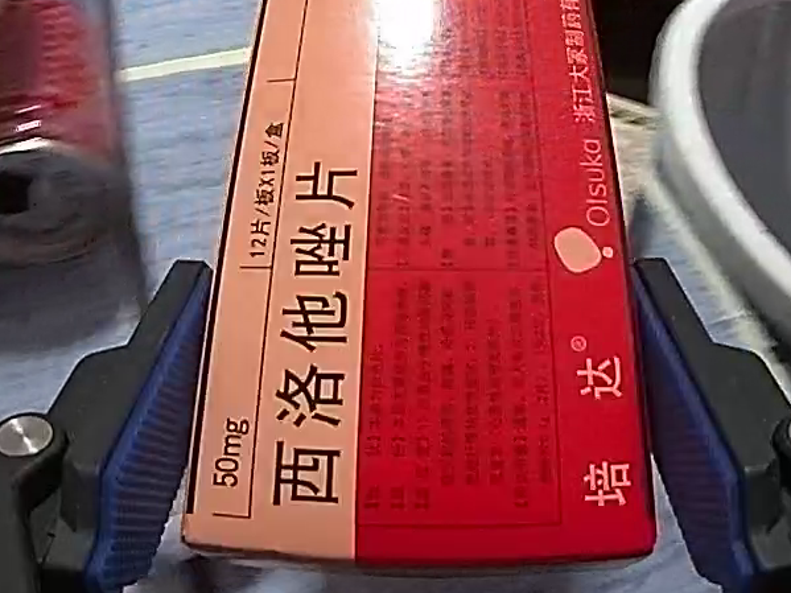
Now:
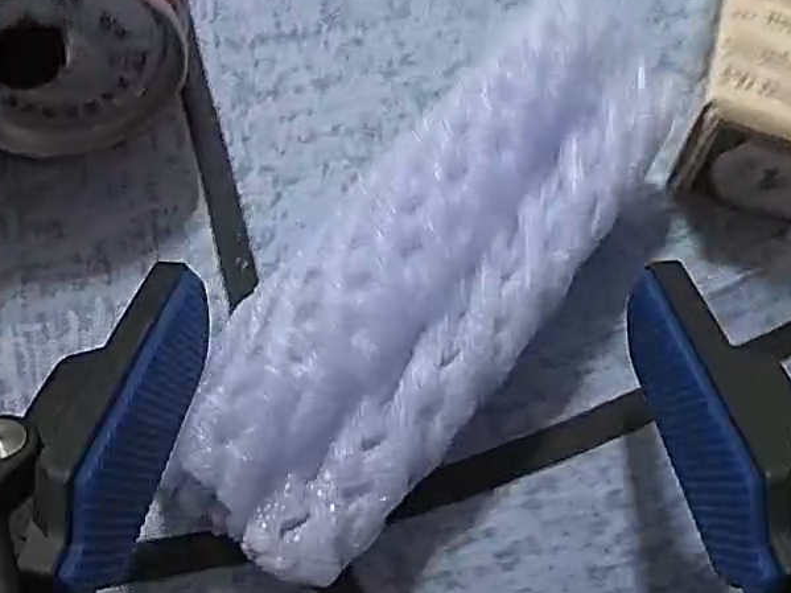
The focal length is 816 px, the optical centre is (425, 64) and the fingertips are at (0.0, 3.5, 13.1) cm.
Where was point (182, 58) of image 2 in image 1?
[120, 201]
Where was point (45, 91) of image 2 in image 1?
[19, 218]
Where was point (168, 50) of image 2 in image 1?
[109, 195]
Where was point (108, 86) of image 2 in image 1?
[65, 217]
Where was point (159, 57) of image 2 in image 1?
[102, 199]
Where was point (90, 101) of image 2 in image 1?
[52, 226]
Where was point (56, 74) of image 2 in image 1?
[27, 207]
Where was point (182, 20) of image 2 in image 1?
[121, 173]
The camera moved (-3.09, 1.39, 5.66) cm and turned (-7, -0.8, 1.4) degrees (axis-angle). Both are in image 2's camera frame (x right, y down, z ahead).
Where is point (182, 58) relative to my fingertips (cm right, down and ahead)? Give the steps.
Same point in image 1: (120, 201)
Lens distortion: too large to triangulate
Depth by eye ≈ 14.6 cm
Right of the camera ≈ -4.5 cm
Down from the camera ≈ -0.1 cm
Offset = (right, down, depth) − fingertips = (-4.5, -0.1, 14.6) − (0.0, 3.5, 13.1) = (-4.5, -3.6, 1.5) cm
Between the fingers? no
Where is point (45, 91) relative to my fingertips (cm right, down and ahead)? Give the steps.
Same point in image 1: (19, 218)
Lens distortion: too large to triangulate
Depth by eye ≈ 13.9 cm
Right of the camera ≈ -7.0 cm
Down from the camera ≈ 0.5 cm
Offset = (right, down, depth) − fingertips = (-7.0, 0.5, 13.9) − (0.0, 3.5, 13.1) = (-7.0, -3.0, 0.8) cm
Between the fingers? no
